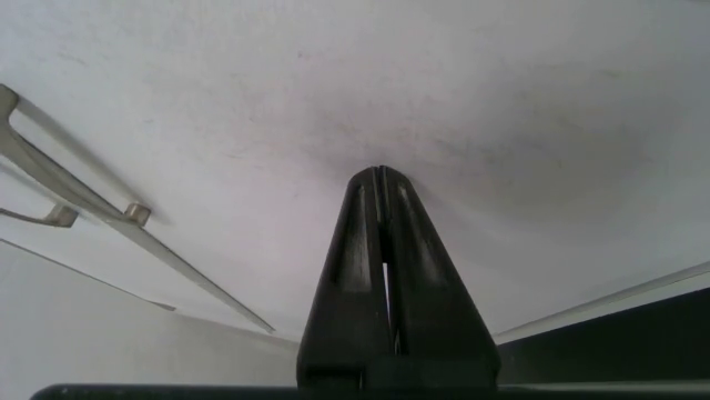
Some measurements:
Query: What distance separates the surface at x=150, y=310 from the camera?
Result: 0.768 m
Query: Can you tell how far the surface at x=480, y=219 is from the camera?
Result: 0.163 m
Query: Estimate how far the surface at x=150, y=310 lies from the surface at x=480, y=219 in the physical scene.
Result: 0.809 m
